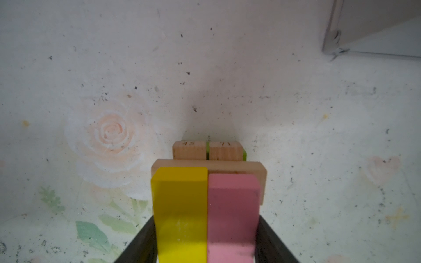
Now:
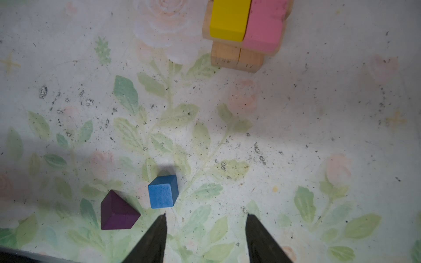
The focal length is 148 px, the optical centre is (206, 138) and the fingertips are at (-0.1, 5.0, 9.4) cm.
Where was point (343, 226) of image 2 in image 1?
out of view
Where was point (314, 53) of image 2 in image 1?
[300, 165]
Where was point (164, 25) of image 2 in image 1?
[114, 163]
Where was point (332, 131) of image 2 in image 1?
[327, 237]
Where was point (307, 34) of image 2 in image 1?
[289, 147]
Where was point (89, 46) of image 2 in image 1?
[34, 198]
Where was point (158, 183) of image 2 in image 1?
out of view
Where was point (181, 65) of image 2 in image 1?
[146, 200]
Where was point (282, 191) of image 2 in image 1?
out of view
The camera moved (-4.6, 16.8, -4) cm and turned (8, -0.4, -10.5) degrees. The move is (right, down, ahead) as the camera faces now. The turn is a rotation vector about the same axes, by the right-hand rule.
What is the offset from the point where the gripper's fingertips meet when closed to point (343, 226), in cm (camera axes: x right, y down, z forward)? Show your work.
In image 1: out of view, so can't triangulate
Estimated depth ≈ 20.9 cm
Right of the camera ≈ 19.4 cm
Down from the camera ≈ 11.5 cm
From the fingertips = (right, down, depth) − fingertips = (19.4, 11.5, 20.9) − (-0.1, 5.0, 9.4) = (19.5, 6.5, 11.5) cm
Is that point where the fingertips would close? no
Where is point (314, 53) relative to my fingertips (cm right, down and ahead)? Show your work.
In image 1: (300, 165)
Lens distortion: small
With the camera's turn undone = (300, 165) rotated by (-8, 0.4, 10.5) degrees = (297, 205)
Disparity in y = 205 − 53 = 152 px
Pixels from centre = 205 − 138 = 67 px
Depth = (focal length × move down − pixels from centre × move ahead) ÷ disparity = (148 × 16.8 − 67 × (-4)) ÷ 152 = (2486.4 − (-268)) ÷ 152 = 2754.4 ÷ 152 = 18.1 cm
Right of the camera ≈ 13.3 cm
Down from the camera ≈ -9.8 cm
From the fingertips = (right, down, depth) − fingertips = (13.3, -9.8, 18.1) − (-0.1, 5.0, 9.4) = (13.4, -14.8, 8.7) cm
Is that point where the fingertips would close? no
